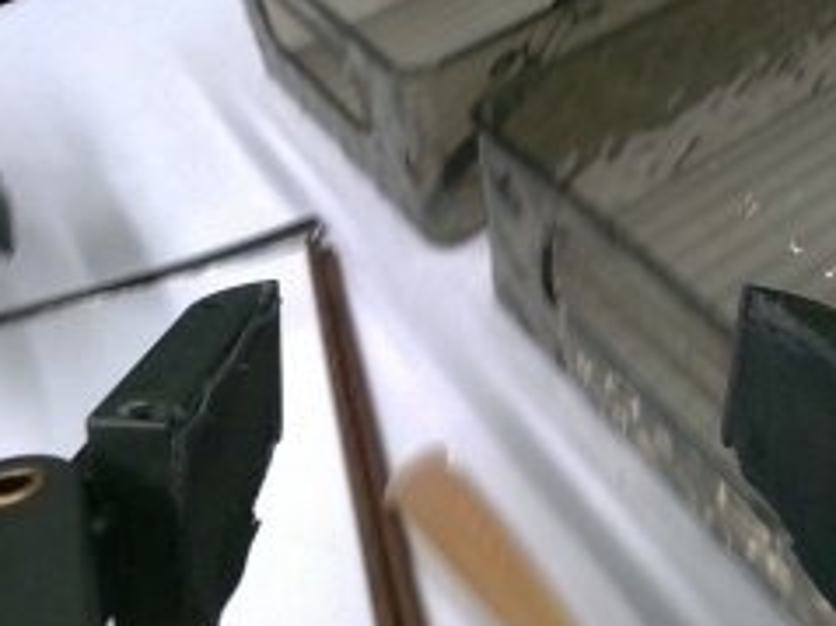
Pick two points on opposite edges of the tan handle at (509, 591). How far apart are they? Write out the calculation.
Physical size: about 1.4 cm
Endpoints: (491, 608), (534, 571)
Size in pixels = sqrt((534 - 491)^2 + (608 - 571)^2) = 57 px
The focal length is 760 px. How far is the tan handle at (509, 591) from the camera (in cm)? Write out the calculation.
Distance from the camera = focal length * physical size / size in pixels = 760 * 1.4 / 57 = 18.7 cm
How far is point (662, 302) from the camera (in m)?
0.158
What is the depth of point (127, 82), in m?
0.363
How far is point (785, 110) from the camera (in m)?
0.290
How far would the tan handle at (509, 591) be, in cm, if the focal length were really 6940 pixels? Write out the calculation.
Distance from the camera = focal length * physical size / size in pixels = 6940 * 1.4 / 57 = 170.5 cm
